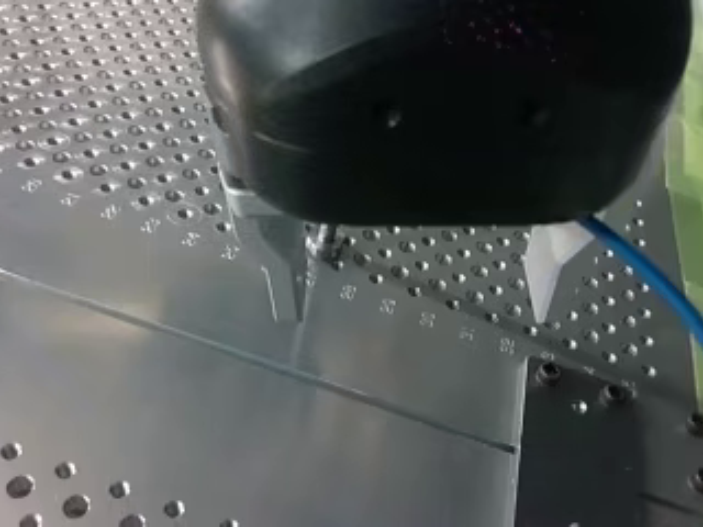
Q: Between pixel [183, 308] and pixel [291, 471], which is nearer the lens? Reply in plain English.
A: Of pixel [291, 471] and pixel [183, 308], the camera is closer to pixel [291, 471].
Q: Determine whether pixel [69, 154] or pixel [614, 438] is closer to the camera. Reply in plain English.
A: Of pixel [614, 438] and pixel [69, 154], the one nearer the lens is pixel [614, 438].
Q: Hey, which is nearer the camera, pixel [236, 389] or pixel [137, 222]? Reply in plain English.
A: Out of pixel [236, 389] and pixel [137, 222], closest to the camera is pixel [236, 389].
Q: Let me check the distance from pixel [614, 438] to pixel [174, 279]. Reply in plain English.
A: The distance of pixel [614, 438] from pixel [174, 279] is about 8.1in.
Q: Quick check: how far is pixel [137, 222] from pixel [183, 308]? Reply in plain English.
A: Between pixel [137, 222] and pixel [183, 308], the distance is 2.3in.
